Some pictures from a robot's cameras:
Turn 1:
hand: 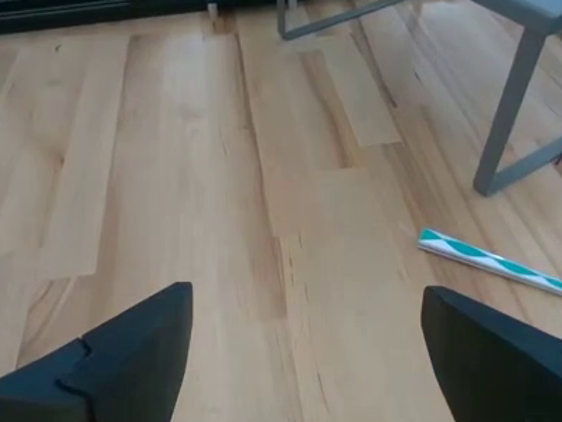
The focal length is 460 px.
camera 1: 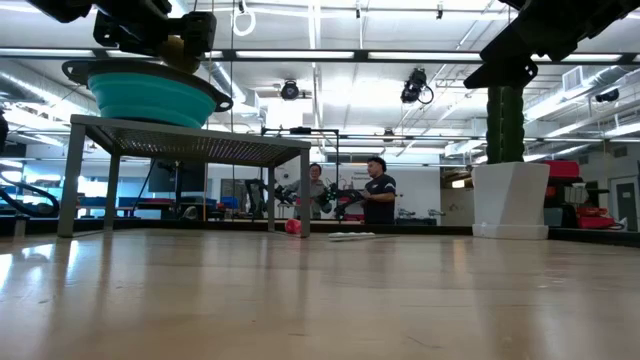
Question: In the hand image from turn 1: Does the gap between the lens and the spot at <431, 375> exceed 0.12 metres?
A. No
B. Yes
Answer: B

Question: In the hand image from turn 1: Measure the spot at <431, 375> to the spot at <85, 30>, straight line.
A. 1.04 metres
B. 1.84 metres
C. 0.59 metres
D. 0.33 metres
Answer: C

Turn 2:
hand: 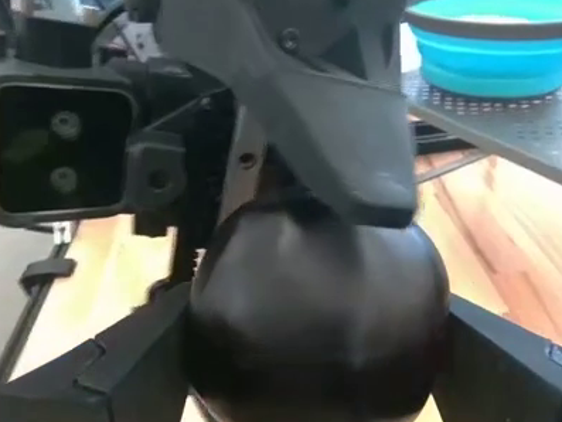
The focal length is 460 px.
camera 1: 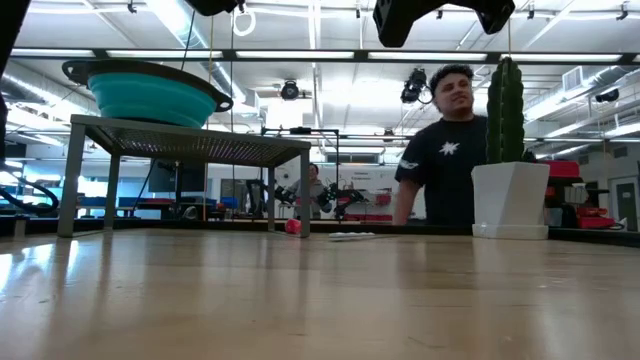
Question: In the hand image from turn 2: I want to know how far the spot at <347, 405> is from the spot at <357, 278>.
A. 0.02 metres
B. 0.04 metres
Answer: A

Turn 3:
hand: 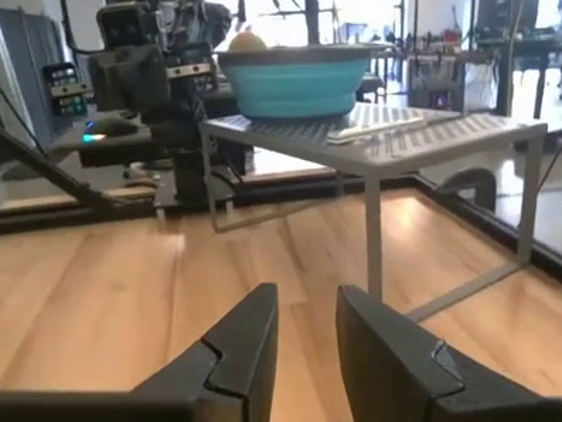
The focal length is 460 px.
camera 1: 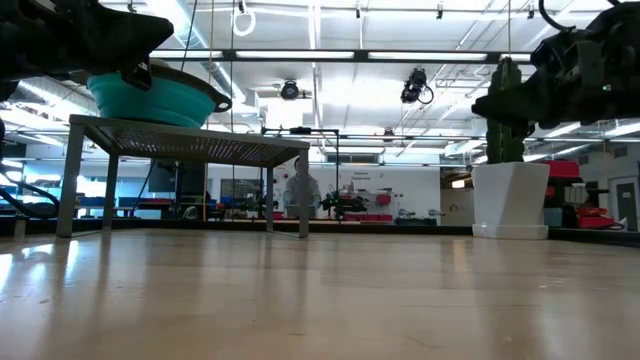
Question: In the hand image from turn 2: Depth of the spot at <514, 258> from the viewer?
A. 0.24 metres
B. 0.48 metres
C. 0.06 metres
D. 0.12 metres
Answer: B

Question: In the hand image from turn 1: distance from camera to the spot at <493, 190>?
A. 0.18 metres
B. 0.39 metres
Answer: B

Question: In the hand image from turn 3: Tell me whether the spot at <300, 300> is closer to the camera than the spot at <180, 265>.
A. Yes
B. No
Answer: A

